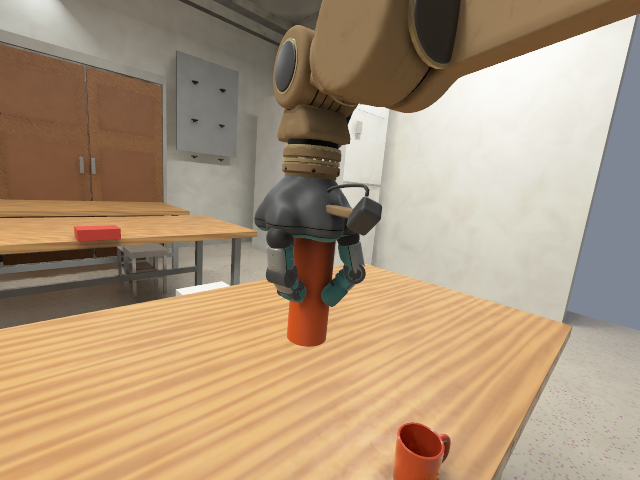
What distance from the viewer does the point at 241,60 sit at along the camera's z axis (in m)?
5.40

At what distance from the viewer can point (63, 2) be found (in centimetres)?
372.9

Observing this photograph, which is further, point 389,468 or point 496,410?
point 496,410

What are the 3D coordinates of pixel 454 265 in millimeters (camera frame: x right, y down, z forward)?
(1772, 336, 4026)

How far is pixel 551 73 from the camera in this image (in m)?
3.18

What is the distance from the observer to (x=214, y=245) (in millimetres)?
5601

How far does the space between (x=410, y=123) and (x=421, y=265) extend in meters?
2.02

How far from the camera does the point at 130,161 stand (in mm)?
4250

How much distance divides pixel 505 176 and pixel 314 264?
3936mm

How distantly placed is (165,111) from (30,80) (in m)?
1.44

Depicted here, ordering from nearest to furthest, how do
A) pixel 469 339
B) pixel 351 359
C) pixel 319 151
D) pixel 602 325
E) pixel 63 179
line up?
pixel 319 151 < pixel 351 359 < pixel 469 339 < pixel 602 325 < pixel 63 179

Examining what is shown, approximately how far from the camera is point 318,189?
0.29 meters

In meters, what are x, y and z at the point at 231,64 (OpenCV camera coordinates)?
(-1.532, -3.038, 5.291)

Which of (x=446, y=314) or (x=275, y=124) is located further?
(x=275, y=124)

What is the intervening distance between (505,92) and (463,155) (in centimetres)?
78.0

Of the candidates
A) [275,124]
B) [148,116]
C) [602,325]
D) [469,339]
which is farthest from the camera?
[275,124]

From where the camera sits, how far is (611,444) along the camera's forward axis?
65.90 inches

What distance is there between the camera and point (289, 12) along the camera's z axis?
5.57 m

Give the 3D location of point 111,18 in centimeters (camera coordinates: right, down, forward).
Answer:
(-277.6, -294.9, 406.9)

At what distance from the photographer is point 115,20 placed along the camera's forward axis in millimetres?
4102

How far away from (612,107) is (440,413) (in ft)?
12.17

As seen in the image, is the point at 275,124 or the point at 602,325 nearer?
the point at 602,325

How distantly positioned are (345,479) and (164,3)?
5970 mm
